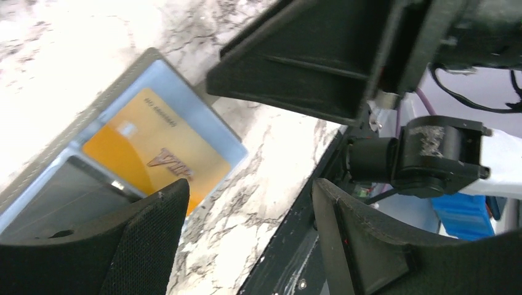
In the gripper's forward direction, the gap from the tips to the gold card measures 3.2 cm.
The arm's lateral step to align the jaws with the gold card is 6.8 cm to the left.
